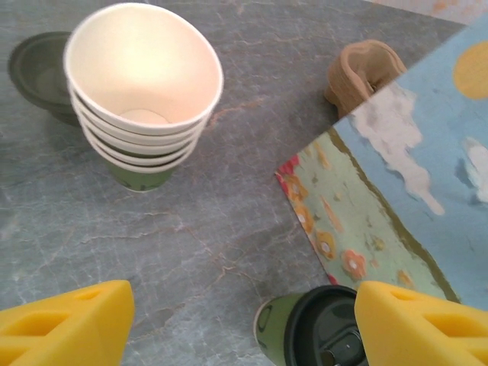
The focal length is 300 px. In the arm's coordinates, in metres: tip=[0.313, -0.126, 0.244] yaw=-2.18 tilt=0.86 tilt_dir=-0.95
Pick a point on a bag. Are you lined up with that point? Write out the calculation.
Bag: pixel (412, 191)
Spot straight below the gripper: (161, 292)
Error right in the picture ≈ 0.164 m
Error up in the picture ≈ 0.073 m
Picture right, in the arm's axes = (cos(yaw), sin(yaw)) = (cos(-2.18), sin(-2.18)) = (-0.572, -0.820)
Picture up, in the arm's axes = (-sin(yaw), cos(yaw)) = (0.820, -0.572)
Move = error right * picture right + error up * picture up = 0.164 * (-0.572, -0.820) + 0.073 * (0.820, -0.572) = (-0.034, -0.176) m
Target = tip + move = (0.313, -0.126) + (-0.034, -0.176) = (0.279, -0.302) m
Distance to move = sqrt((-0.034)^2 + (-0.176)^2) = 0.179 m
Lined up (within 0.02 m)? 0.179 >= 0.02, so no
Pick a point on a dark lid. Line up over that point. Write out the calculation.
Dark lid: pixel (38, 69)
Spot straight below the gripper: (161, 292)
Error right in the picture ≈ -0.135 m
Error up in the picture ≈ 0.199 m
Picture right, in the arm's axes = (cos(yaw), sin(yaw)) = (cos(-2.18), sin(-2.18)) = (-0.572, -0.820)
Picture up, in the arm's axes = (-sin(yaw), cos(yaw)) = (0.820, -0.572)
Move = error right * picture right + error up * picture up = -0.135 * (-0.572, -0.820) + 0.199 * (0.820, -0.572) = (0.240, -0.003) m
Target = tip + move = (0.313, -0.126) + (0.240, -0.003) = (0.553, -0.129) m
Distance to move = sqrt(0.240^2 + (-0.003)^2) = 0.240 m
Lined up before moving (within 0.02 m)? 0.240 >= 0.02, so no
